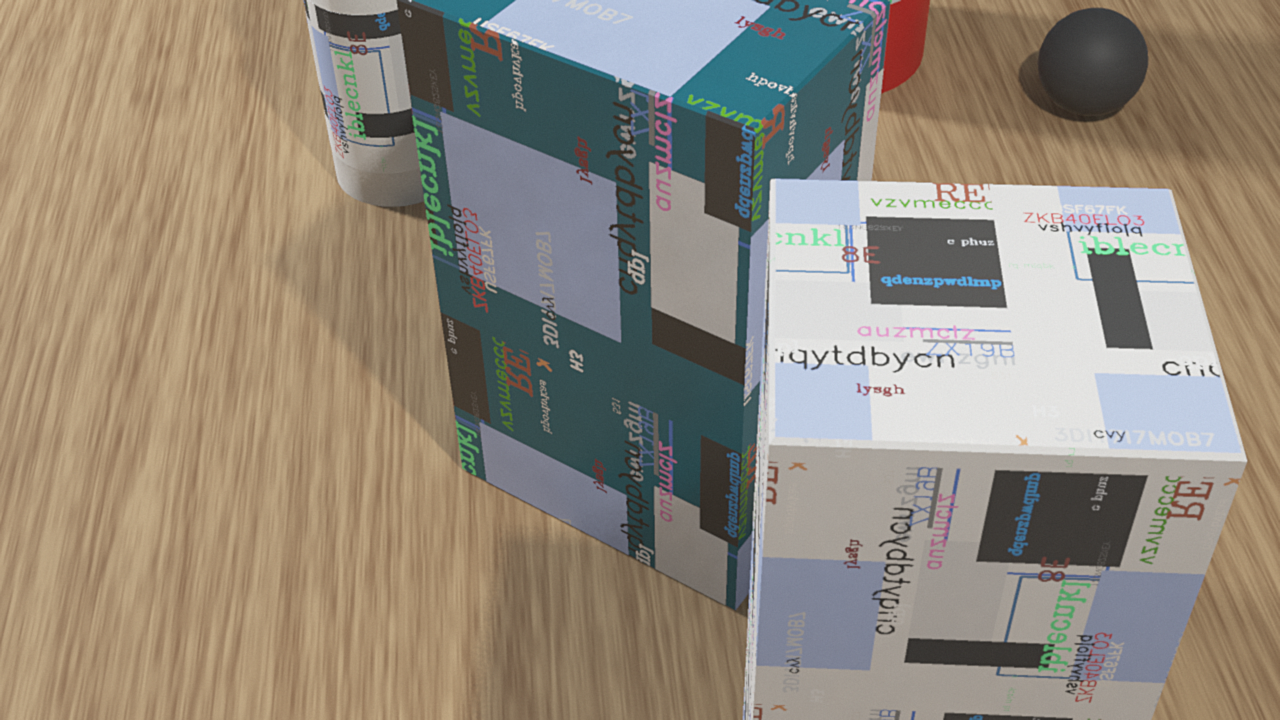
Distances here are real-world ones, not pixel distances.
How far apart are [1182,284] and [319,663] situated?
0.880ft

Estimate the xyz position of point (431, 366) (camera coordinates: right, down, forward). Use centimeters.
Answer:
(-6.7, 0.2, 51.4)

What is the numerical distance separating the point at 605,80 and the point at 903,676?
0.147m

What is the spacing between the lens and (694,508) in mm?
424

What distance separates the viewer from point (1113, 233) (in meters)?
0.258

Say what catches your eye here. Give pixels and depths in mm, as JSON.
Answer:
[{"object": "box", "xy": [626, 242], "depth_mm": 374}]

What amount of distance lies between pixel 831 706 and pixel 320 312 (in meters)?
0.306

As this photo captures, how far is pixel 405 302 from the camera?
1.761 feet

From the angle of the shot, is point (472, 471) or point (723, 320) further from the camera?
point (472, 471)

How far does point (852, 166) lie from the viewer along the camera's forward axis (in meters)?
0.385

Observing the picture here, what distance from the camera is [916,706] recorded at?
10.66 inches

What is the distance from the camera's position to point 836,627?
0.257m

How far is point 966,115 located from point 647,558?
0.811 feet

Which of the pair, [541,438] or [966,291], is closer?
[966,291]

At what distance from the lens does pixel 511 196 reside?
388 mm

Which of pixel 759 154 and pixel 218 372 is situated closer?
pixel 759 154

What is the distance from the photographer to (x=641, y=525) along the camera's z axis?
44.4 centimetres

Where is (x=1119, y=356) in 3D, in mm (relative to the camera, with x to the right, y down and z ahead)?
(71, -1, 238)
